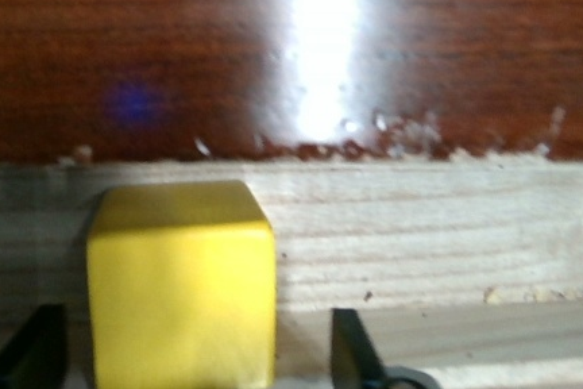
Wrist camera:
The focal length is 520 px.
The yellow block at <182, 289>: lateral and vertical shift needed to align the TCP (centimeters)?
0.3 centimeters to the left and 2.4 centimeters up.
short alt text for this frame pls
Yellow block between dark gripper fingertips
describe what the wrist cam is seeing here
A yellow block sits on a pale wooden surface, with dark gripper fingertips visible on either side of it at the bottom of the view. Behind it is a glossy reddish-brown wood surface with a rough, chipped-looking edge where it meets the pale wood.
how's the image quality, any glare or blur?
The image is soft and a bit blurry, with a bright white glare on the glossy dark wood at the top.
